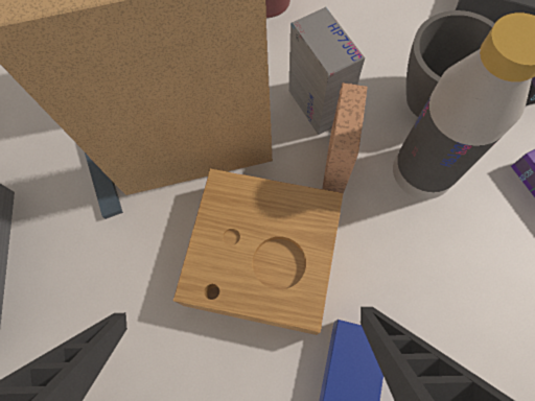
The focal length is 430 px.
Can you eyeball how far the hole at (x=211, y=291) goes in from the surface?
15 mm.
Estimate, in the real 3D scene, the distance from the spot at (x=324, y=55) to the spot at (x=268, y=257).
141 mm.
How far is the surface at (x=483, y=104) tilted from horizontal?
70°.
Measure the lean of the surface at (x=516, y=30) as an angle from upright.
90°.
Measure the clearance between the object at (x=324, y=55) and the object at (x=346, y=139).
4 mm.
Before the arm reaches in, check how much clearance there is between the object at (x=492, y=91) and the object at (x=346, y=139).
36 mm.
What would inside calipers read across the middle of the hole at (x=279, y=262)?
36 mm.
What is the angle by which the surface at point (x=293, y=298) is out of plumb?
90°.
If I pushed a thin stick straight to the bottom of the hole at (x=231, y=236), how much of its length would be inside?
3 mm.
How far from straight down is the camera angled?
20°.
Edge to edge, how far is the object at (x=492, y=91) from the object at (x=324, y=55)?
50 mm.
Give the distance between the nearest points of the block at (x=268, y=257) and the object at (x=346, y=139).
12 mm.
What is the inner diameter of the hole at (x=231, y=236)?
12 mm.
